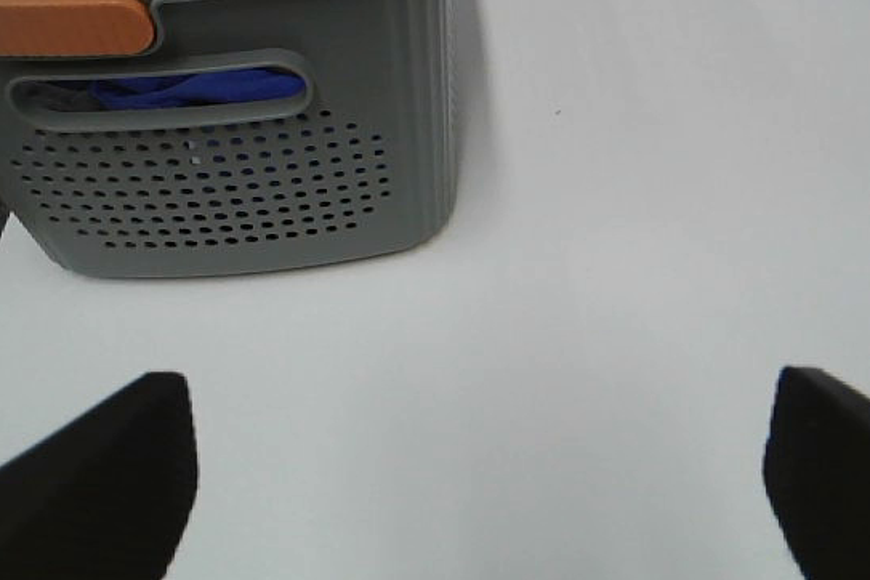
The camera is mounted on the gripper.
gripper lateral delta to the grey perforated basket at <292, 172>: 8.5 cm left
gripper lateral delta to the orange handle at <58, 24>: 15.0 cm left
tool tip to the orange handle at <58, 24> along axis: 19.5 cm
